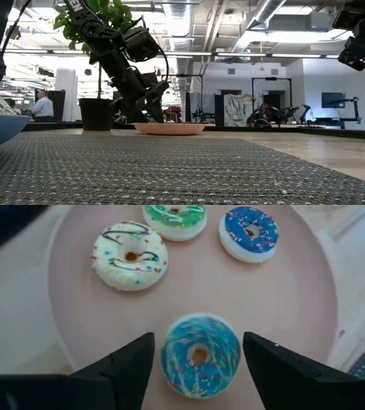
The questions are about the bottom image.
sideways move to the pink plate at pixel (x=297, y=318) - Right: 7.4 cm.
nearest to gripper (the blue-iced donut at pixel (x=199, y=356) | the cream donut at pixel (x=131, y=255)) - The blue-iced donut.
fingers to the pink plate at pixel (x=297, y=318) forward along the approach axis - 3.1 cm.
